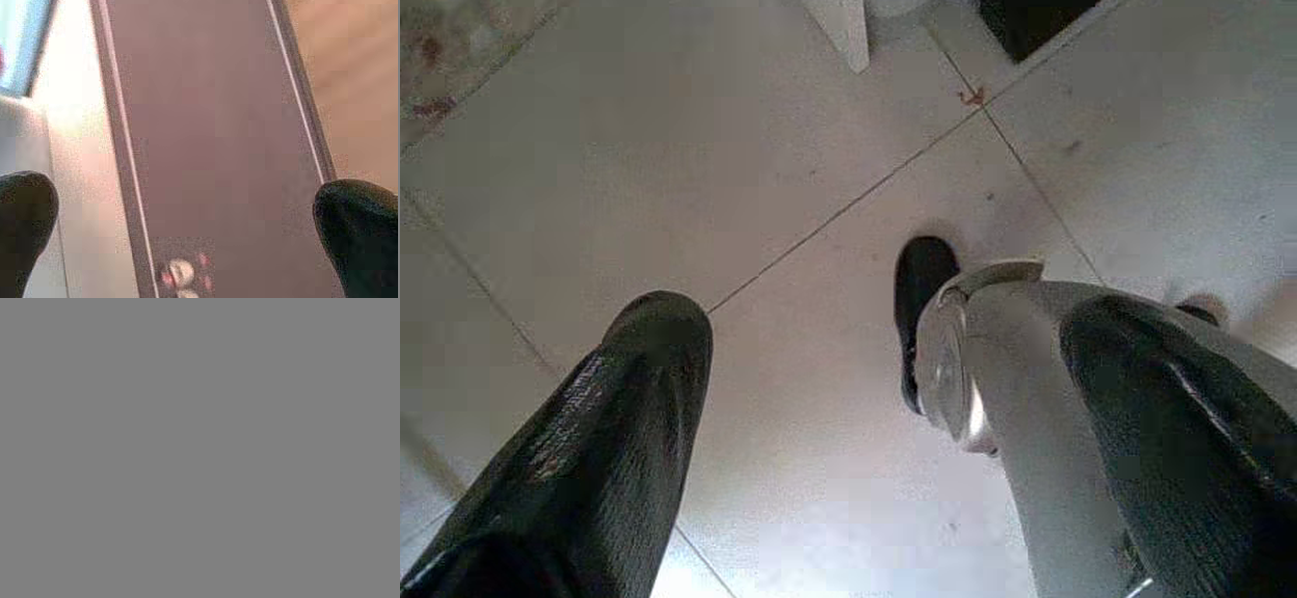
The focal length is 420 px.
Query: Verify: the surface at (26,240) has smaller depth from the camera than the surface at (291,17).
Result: yes
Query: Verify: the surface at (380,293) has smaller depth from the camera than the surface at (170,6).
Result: yes
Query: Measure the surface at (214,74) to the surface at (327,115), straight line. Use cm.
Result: 28.6
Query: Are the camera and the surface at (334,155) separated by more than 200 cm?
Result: no
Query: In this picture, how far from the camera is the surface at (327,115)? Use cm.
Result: 101.5
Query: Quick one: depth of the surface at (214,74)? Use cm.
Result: 95.0
